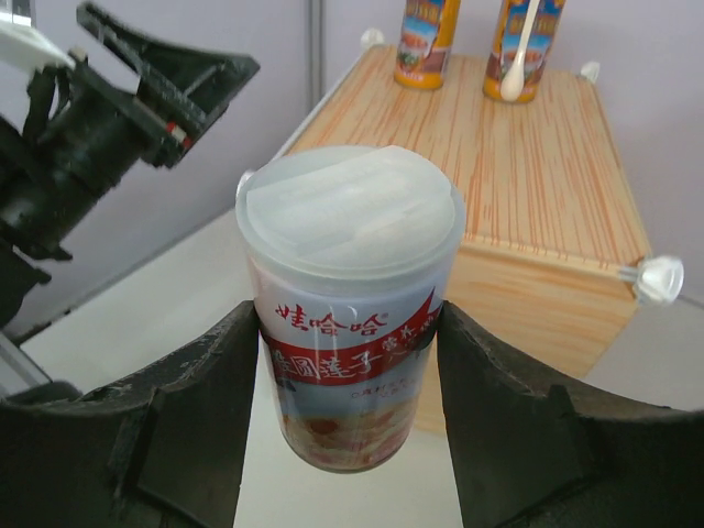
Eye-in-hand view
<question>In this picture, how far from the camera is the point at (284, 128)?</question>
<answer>approximately 94.1 centimetres</answer>
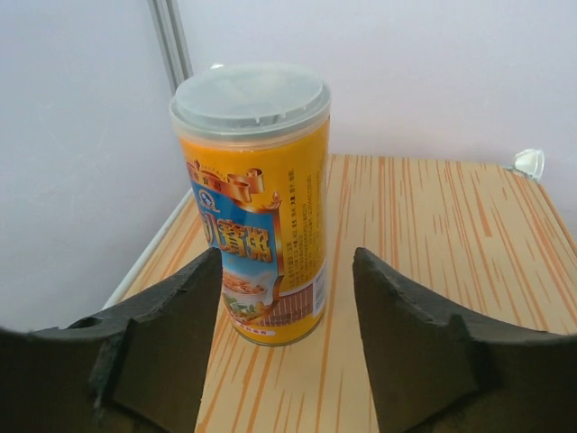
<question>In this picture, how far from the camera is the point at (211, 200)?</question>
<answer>approximately 14.7 centimetres</answer>
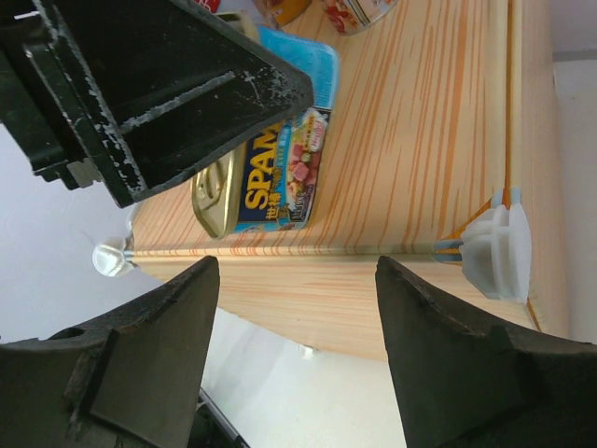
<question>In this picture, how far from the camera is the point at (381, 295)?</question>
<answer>approximately 14.0 centimetres</answer>
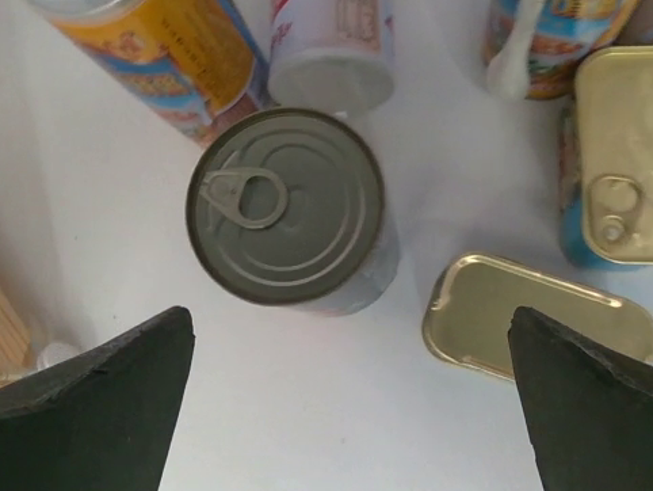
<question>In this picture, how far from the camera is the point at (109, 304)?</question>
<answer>approximately 31.6 centimetres</answer>
